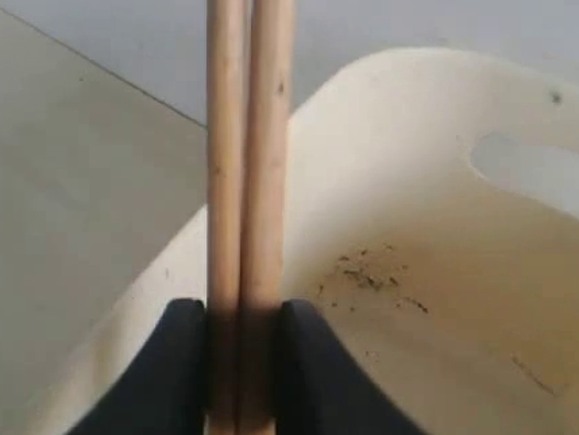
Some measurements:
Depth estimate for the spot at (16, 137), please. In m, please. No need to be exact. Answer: Roughly 0.39m from the viewpoint.
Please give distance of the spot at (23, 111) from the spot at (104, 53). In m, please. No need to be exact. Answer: Roughly 0.07m in a straight line.
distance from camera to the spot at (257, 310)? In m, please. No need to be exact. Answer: The camera is 0.11m from the spot at (257, 310).
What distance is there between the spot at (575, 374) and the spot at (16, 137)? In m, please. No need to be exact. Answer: Estimated: 0.32m.
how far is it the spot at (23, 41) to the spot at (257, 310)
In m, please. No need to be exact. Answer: Approximately 0.42m.
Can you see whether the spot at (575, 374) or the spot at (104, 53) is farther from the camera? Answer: The spot at (104, 53) lies farther out.
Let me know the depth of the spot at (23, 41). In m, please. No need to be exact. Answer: Its depth is about 0.45m.
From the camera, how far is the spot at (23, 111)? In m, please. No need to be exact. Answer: Somewhere near 0.41m.
